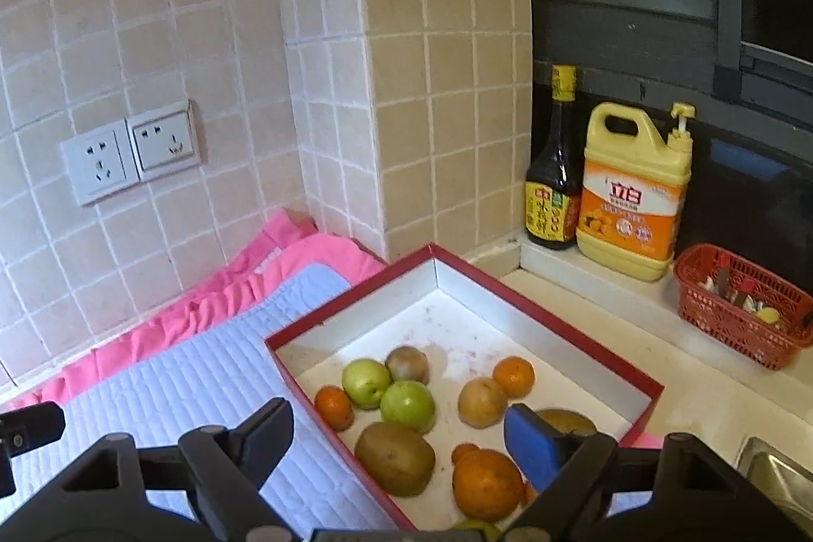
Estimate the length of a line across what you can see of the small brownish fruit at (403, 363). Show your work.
True size ≈ 4.2 cm
Edge pixels: (385, 361), (428, 366)
Size in pixels = √((428 - 385)² + (366 - 361)²) = 43 px
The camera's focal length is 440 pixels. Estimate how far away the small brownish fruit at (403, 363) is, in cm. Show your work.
Distance = focal length · true size / size in pixels = 440 · 4.2 / 43 = 43.0 cm
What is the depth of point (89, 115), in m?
0.395
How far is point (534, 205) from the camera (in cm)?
61.3
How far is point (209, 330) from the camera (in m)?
0.547
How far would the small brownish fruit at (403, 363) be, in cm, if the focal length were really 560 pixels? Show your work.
Distance = focal length · true size / size in pixels = 560 · 4.2 / 43 = 54.7 cm
